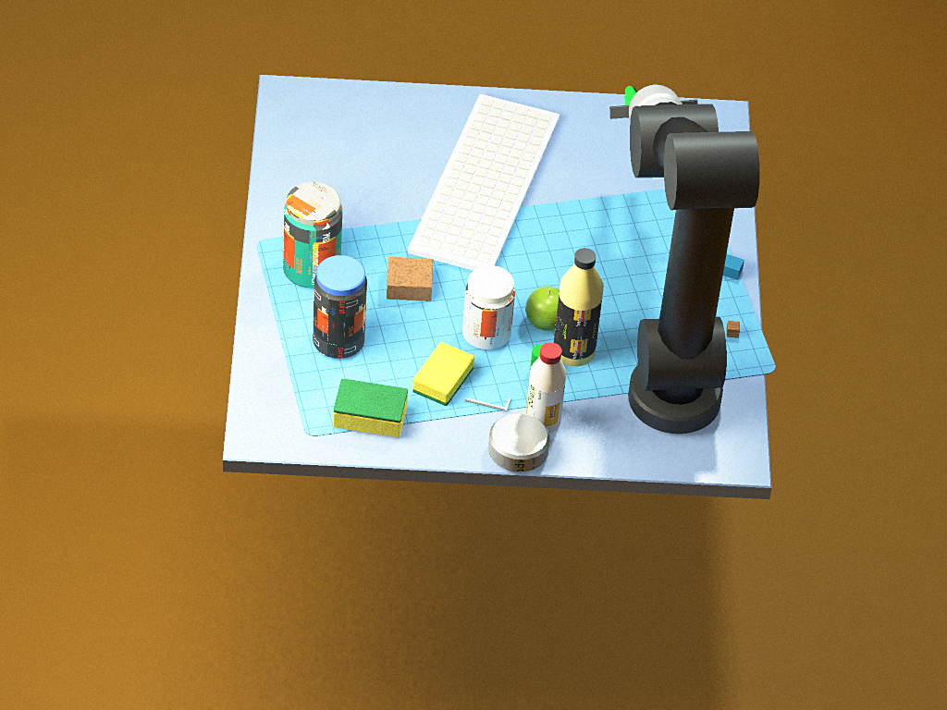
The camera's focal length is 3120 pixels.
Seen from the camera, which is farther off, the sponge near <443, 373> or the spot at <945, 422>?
Of the sponge near <443, 373> and the spot at <945, 422>, the one with the larger depth is the spot at <945, 422>.
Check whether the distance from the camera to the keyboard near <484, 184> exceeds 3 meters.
Yes
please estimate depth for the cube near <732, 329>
The estimated depth of the cube near <732, 329> from the camera is 4.53 meters.
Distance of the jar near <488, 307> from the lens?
In this image, the depth of the jar near <488, 307> is roughly 4.43 meters.
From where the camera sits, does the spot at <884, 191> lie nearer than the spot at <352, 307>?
No
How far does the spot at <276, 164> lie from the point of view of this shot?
The z-distance from the camera to the spot at <276, 164> is 4.74 meters.
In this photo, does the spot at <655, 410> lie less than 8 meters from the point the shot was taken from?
Yes
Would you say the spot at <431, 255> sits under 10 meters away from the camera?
Yes
